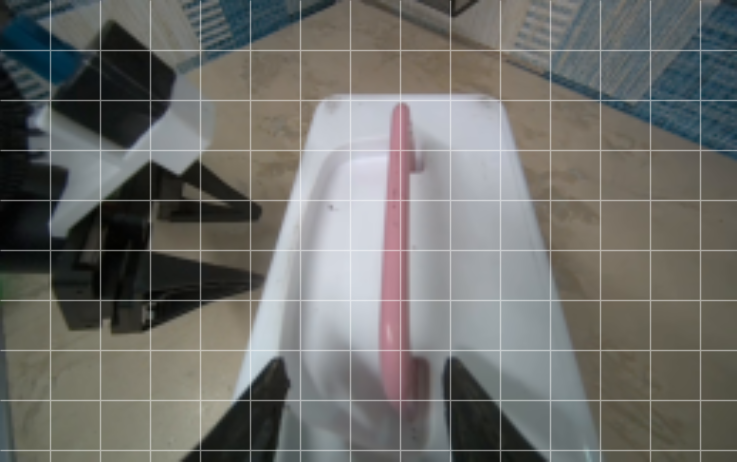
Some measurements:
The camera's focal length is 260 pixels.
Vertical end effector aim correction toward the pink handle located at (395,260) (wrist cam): up
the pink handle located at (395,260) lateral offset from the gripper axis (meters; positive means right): 0.011
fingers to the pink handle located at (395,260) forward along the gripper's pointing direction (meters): 0.011
